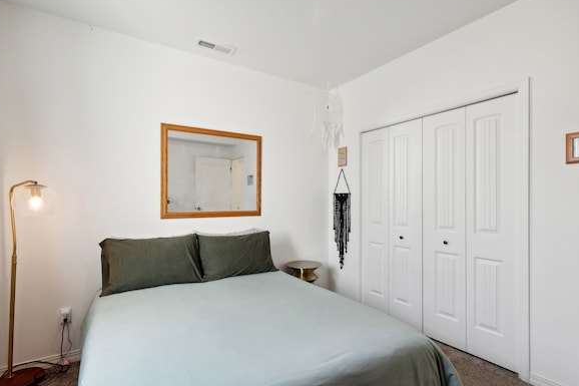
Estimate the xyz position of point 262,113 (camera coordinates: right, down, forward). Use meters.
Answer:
(-0.29, -0.87, 3.30)

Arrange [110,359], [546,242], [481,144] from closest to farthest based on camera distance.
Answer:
[110,359] < [546,242] < [481,144]

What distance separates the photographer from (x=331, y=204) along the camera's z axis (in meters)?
3.76

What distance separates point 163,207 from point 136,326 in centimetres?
131

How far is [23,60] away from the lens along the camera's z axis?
220 centimetres

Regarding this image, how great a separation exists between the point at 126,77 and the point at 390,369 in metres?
2.81

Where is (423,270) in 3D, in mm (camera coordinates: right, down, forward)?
(1223, 706, 2735)

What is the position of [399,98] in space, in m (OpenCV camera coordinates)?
(1.08, -0.93, 2.98)

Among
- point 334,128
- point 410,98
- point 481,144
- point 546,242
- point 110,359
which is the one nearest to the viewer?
point 110,359

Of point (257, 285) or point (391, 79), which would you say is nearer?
point (257, 285)

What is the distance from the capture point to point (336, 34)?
101 inches

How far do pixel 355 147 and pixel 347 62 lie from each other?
35.5 inches

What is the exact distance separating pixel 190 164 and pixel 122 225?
782 millimetres

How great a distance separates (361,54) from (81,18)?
2363 mm

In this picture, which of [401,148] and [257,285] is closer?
[257,285]

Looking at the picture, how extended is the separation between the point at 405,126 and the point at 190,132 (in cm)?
206

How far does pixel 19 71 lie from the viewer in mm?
2183

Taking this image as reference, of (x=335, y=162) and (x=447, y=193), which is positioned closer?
(x=447, y=193)

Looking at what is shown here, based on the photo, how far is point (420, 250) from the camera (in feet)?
9.07

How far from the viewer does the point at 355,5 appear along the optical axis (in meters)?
2.18

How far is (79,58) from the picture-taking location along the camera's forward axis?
93.7 inches

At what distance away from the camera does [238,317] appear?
1.66 meters

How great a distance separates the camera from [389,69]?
3.08 meters
